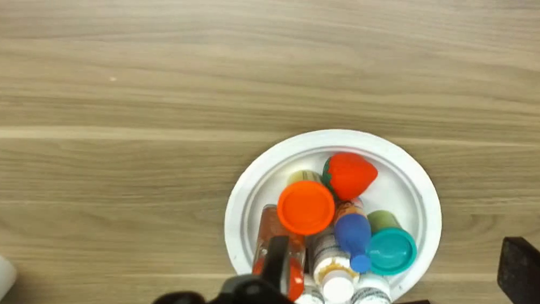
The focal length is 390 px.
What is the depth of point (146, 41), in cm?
33.5
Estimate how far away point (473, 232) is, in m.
0.430
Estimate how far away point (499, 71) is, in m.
0.358
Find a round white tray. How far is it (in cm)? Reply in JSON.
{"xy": [402, 194], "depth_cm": 39.7}
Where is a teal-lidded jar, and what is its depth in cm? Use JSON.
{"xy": [392, 249], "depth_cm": 36.9}
